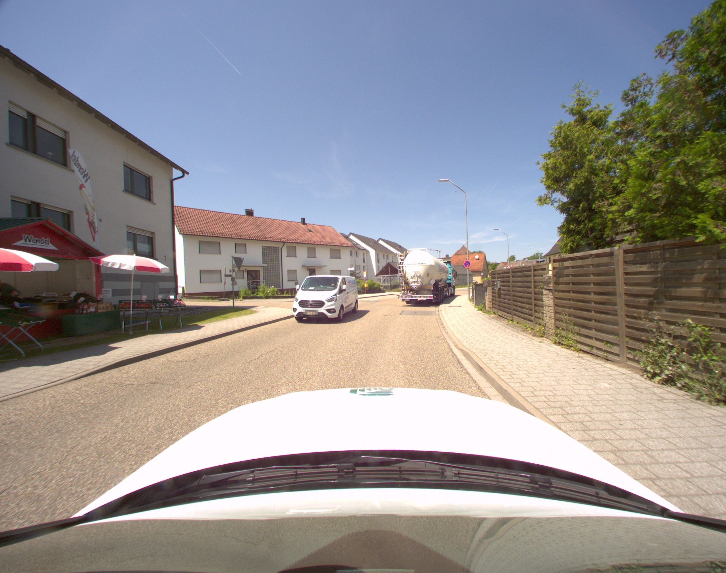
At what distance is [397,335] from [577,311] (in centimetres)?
434

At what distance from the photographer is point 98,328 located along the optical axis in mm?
7749

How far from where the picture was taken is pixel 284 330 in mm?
8904

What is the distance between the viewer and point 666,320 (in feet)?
11.4

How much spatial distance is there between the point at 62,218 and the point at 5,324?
7.05 meters

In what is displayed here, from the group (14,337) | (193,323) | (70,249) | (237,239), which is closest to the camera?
(14,337)

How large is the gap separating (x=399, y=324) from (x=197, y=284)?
74.7ft

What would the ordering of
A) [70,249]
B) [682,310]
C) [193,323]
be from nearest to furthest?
[682,310], [70,249], [193,323]

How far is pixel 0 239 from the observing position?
6.12m

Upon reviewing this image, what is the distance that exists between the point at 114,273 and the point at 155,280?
229 cm

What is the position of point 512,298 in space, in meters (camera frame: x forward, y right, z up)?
(9.30, 4.93, -0.44)

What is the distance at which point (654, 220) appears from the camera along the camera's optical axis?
3.33m

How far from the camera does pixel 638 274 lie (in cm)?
386

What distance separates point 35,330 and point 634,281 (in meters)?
12.4

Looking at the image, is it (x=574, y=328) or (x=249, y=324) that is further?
(x=249, y=324)

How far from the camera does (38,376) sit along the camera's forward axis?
14.4 feet

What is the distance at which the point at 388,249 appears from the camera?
2625 inches

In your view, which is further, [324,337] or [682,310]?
[324,337]

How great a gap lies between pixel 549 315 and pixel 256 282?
2788 centimetres

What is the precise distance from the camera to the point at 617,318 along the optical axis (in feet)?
13.8

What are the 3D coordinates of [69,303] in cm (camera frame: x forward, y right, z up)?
(747, -822, -50)

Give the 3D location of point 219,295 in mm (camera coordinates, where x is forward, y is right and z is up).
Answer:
(26451, -14470, -992)
